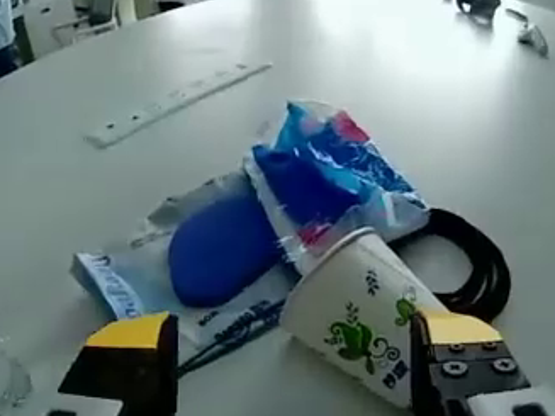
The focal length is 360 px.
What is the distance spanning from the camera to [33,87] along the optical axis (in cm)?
55.6

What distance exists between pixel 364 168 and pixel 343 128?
4.8 centimetres

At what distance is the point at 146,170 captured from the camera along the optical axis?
0.342 metres

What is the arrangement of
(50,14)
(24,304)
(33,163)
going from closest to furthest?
(24,304) < (33,163) < (50,14)

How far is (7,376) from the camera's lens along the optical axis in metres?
0.178

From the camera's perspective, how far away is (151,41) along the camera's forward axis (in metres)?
0.682

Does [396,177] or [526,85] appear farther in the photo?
[526,85]

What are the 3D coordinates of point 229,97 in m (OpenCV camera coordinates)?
(-0.062, -0.142, 0.448)

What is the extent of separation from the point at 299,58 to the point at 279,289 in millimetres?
430

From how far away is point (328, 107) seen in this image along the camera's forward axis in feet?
0.998

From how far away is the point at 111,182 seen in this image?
329 mm

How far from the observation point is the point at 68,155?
0.370m

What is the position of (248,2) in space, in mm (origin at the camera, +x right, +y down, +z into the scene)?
(-86, -592, 919)

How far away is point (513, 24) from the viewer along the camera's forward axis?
31.25 inches

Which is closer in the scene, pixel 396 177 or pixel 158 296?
pixel 158 296

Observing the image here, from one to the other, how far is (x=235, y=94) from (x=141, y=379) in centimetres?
42.7

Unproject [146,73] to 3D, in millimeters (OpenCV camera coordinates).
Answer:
(-218, -217, 537)

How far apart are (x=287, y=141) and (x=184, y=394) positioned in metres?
0.200

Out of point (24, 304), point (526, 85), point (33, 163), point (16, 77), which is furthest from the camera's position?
point (16, 77)

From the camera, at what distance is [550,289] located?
0.691 ft

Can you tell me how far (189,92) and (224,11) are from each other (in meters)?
0.529

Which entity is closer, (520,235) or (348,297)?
(348,297)

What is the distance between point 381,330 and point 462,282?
11.2 centimetres
